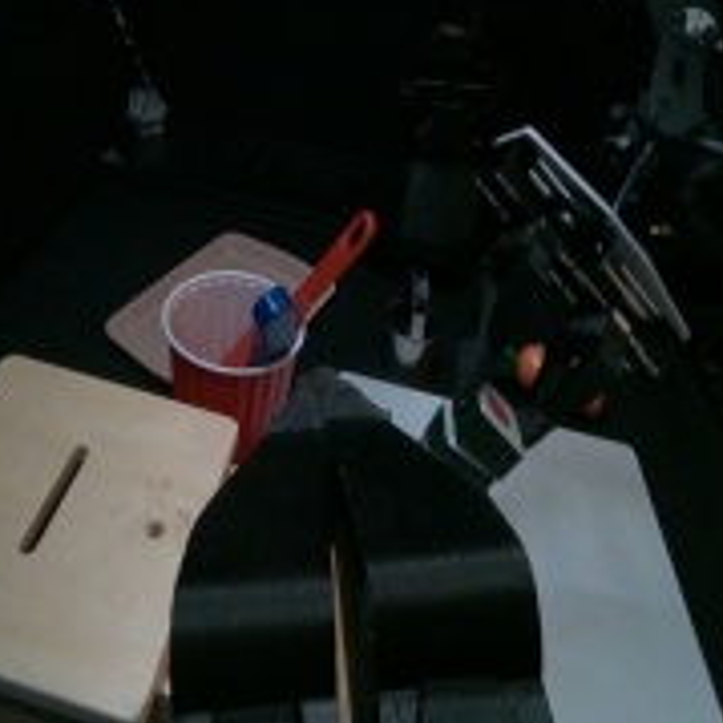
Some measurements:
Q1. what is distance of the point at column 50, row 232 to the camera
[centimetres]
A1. approx. 58.2 cm

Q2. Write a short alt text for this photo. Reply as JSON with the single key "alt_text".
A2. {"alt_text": "A black gripper over a dark, cluttered surface with a red cup, a pale wooden object with a slot, and flat light-coloured pieces."}

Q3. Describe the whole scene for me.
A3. A black two-fingered gripper reaches in from the bottom of a dimly lit view of a dark surface. Around it are a red cup holding a red-handled item and something blue, a pale wooden object with a slot in its top, and a flat whitish piece on the right. The background is very dark, with a tilted rack-like object and other clutter that is hard to make out.

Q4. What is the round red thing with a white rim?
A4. It is a red plastic cup.

